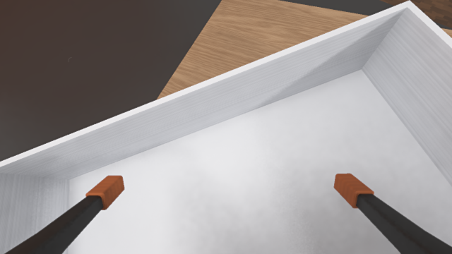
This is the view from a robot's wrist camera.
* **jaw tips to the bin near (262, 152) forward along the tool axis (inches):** 2.2
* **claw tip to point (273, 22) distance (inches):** 7.1
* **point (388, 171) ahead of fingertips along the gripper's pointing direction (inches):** 1.4
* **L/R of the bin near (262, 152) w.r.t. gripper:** right
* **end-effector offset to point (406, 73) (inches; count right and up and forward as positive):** [4.5, 2.1, 1.7]
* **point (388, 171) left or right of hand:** right
